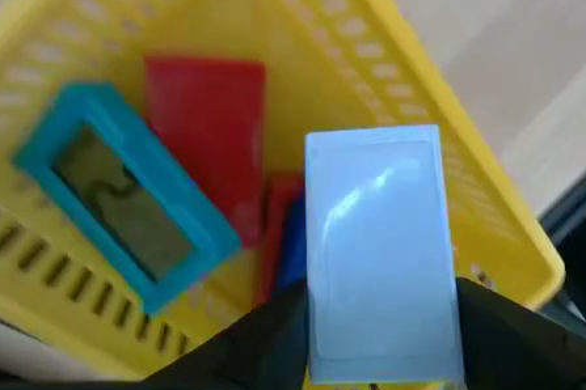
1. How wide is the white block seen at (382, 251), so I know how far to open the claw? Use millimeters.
33 mm
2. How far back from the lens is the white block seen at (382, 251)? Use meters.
0.097 m
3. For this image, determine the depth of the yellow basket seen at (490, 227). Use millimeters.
142 mm
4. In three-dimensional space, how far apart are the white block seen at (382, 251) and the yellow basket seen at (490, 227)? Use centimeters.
6.2 cm
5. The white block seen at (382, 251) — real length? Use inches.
2.3 in
